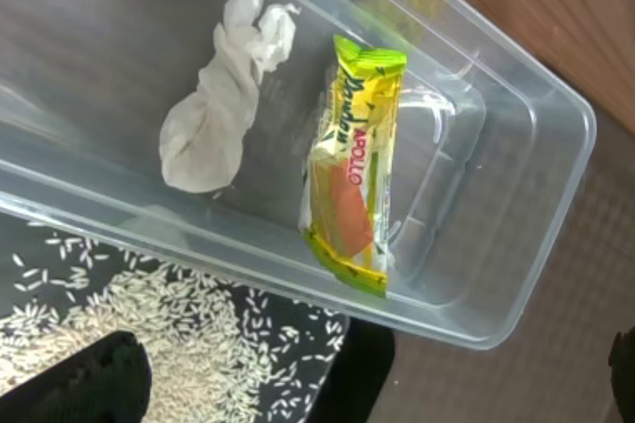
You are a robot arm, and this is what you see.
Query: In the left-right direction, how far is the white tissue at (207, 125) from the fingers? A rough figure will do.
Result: 3 inches to the left.
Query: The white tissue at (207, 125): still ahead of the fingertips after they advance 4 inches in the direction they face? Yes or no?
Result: Yes.
